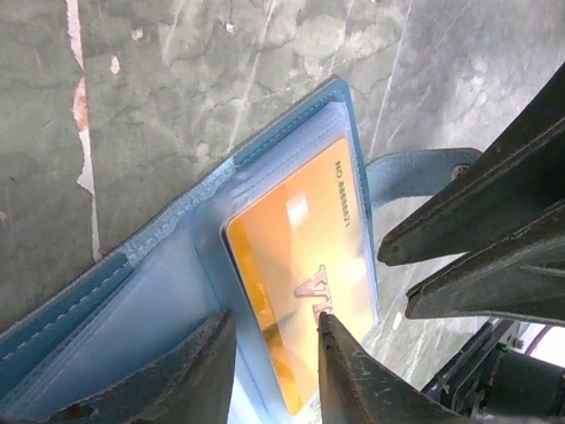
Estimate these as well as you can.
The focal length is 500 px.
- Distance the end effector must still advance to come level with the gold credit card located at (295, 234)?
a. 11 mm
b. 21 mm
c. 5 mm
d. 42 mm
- b
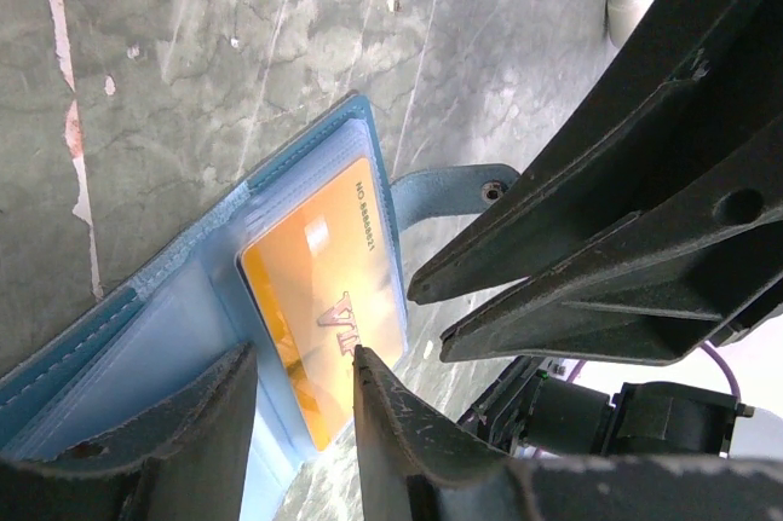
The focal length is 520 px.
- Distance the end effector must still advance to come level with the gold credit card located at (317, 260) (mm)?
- 25 mm
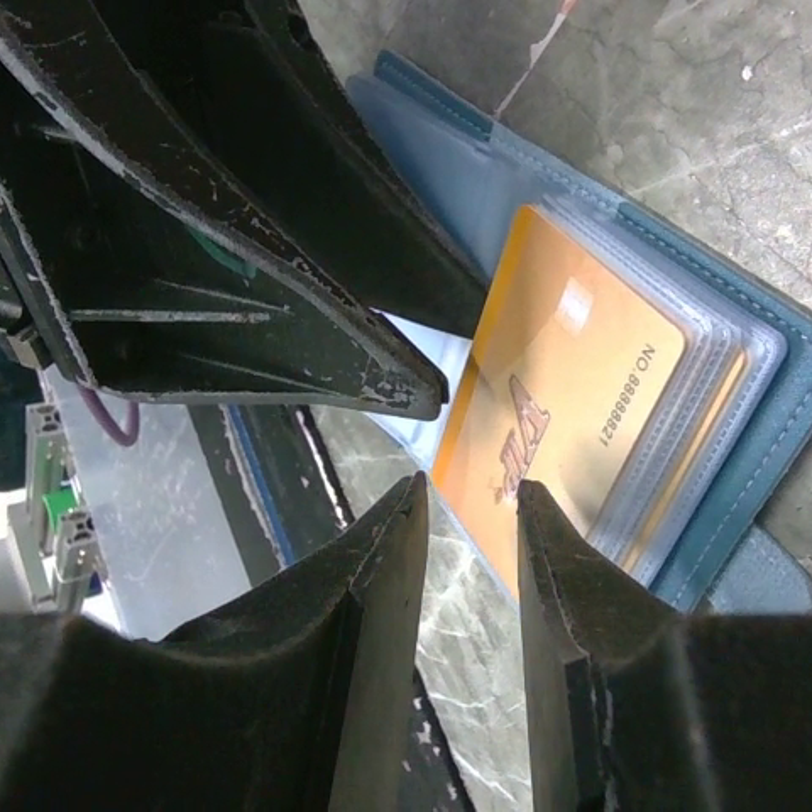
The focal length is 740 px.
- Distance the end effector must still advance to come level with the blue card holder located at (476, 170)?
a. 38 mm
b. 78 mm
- b
